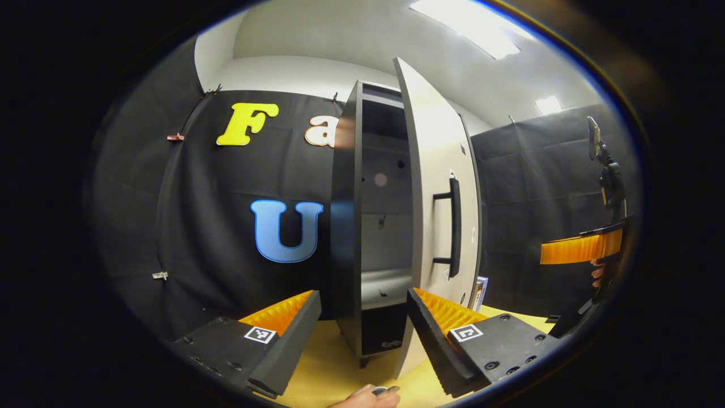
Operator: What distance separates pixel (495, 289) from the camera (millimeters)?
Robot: 921 mm.
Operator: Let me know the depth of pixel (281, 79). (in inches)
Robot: 33.8 in.
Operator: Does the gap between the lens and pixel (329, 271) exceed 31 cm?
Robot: Yes.
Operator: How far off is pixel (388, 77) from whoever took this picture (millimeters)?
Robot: 1422 mm.
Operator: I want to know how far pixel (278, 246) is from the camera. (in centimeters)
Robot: 66.3 cm.
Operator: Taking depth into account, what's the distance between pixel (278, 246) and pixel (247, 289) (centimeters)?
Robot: 28.1 cm.
